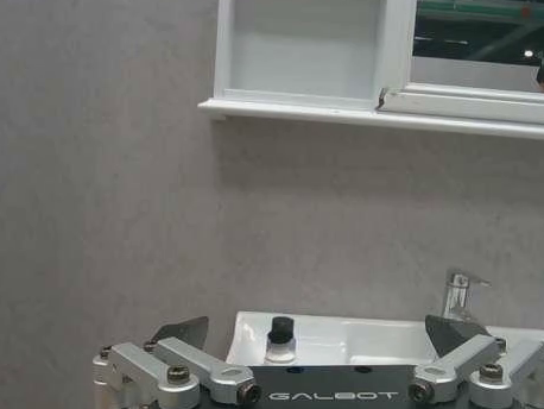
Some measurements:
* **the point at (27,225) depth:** 92 cm
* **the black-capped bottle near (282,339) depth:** 56 cm
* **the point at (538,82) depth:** 79 cm
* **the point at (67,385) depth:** 94 cm
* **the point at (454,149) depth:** 87 cm
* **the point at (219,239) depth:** 90 cm
